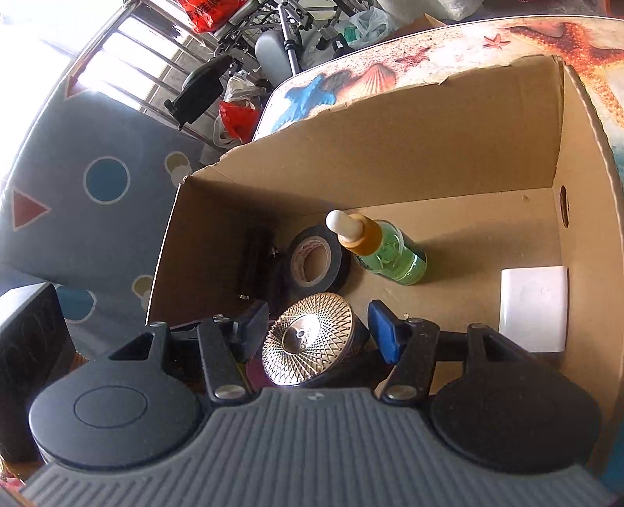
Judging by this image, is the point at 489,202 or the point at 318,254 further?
the point at 318,254

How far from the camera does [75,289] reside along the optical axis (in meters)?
0.937

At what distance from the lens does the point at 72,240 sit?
94.1 cm

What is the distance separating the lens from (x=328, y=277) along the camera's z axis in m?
0.252

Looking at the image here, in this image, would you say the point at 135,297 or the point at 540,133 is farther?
the point at 135,297

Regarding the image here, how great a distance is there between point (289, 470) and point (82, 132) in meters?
1.500

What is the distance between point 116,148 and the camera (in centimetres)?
109.3

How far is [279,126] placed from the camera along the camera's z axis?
0.413 meters

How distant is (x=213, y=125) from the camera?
1.537 meters

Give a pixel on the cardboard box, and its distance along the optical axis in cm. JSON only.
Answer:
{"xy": [390, 156], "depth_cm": 18.4}

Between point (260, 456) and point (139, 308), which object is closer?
point (260, 456)

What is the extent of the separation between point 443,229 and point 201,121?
5.318ft

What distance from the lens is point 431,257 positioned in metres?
0.216

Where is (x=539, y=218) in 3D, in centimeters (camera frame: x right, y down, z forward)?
(15.8, -1.5, 16.5)

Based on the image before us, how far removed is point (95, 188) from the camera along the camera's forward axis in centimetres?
102.7

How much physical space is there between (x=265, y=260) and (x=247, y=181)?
0.100 m

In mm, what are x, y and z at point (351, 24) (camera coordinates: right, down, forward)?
(146, -922, 1002)

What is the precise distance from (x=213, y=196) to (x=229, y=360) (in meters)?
0.253
